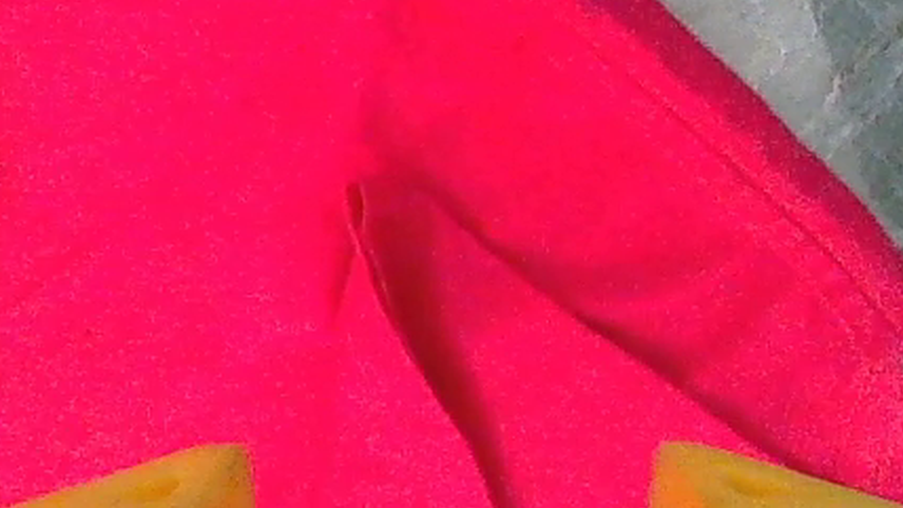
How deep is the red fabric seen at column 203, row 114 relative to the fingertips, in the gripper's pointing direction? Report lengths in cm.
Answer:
9.9cm
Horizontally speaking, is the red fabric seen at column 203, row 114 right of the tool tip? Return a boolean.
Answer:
false
